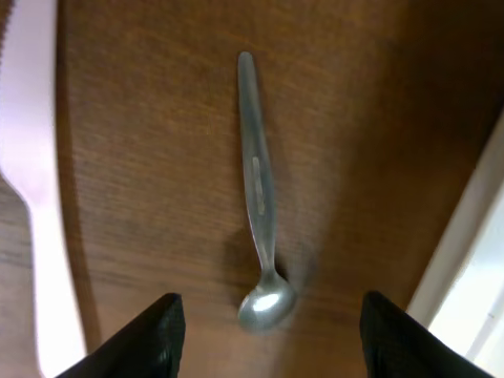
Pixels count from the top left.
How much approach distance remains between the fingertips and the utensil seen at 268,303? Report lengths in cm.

~5.3 cm.

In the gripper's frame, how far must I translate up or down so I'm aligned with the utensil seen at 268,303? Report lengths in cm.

Down by 5.0 cm.

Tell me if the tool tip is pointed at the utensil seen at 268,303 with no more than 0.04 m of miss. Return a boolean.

False

